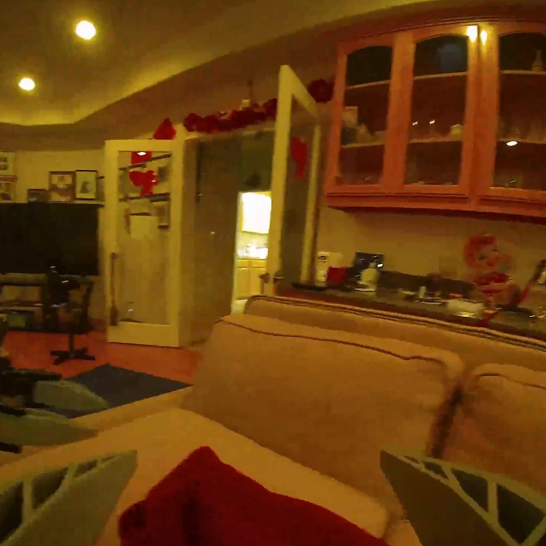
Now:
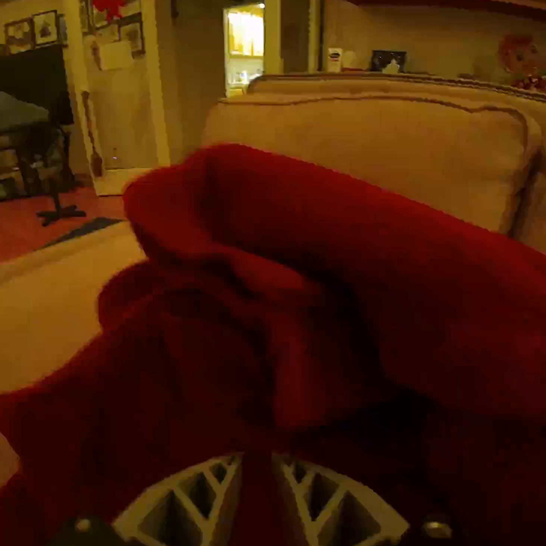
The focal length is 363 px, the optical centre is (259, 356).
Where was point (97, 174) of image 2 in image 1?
[112, 324]
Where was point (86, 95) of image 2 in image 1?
[113, 256]
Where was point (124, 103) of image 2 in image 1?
[146, 267]
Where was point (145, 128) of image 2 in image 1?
[161, 290]
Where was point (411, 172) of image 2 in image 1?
[356, 404]
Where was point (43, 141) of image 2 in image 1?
[68, 286]
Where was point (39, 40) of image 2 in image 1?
[79, 194]
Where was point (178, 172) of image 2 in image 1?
[180, 494]
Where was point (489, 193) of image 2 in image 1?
[415, 423]
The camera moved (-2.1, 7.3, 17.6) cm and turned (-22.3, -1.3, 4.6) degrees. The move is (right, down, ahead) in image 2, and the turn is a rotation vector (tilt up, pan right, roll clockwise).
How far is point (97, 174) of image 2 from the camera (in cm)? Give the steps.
Same point in image 1: (112, 324)
Lens distortion: too large to triangulate
Estimated depth ≈ 327.5 cm
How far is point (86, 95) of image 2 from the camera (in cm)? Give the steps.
Same point in image 1: (113, 256)
Lens distortion: too large to triangulate
Estimated depth ≈ 288.0 cm
